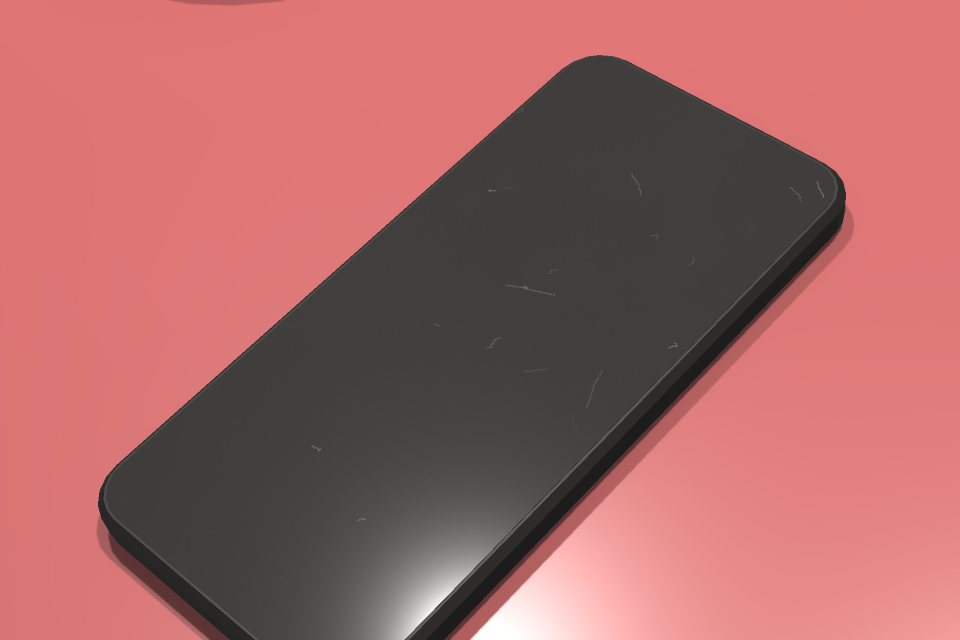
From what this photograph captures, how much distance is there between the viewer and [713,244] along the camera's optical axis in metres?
0.327

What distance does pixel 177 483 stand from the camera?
31.0cm

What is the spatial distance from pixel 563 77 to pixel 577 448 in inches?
3.63

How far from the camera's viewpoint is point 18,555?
0.315 meters

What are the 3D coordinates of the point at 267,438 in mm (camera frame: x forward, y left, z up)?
(314, 38, -21)

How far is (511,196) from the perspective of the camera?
342 millimetres

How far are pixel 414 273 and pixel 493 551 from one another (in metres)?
0.064

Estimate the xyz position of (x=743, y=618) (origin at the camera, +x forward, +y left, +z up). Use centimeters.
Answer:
(28.8, -4.4, -5.0)

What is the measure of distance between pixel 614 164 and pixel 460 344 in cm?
5.2

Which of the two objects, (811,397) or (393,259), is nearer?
(811,397)

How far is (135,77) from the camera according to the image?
15.36 inches

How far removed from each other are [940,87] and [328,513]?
15.5cm

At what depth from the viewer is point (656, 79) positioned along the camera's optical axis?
14.01 inches

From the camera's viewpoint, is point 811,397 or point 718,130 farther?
point 718,130

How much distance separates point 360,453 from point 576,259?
57 mm

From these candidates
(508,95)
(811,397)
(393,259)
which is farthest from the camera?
(508,95)

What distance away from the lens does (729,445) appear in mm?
309

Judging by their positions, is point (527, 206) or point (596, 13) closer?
point (527, 206)

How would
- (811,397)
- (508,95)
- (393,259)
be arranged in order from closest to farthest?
(811,397) < (393,259) < (508,95)

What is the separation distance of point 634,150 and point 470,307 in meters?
0.049

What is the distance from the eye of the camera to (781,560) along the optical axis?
29.4cm

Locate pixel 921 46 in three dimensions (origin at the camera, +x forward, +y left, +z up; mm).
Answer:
(363, -92, 57)

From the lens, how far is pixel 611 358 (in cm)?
31.4
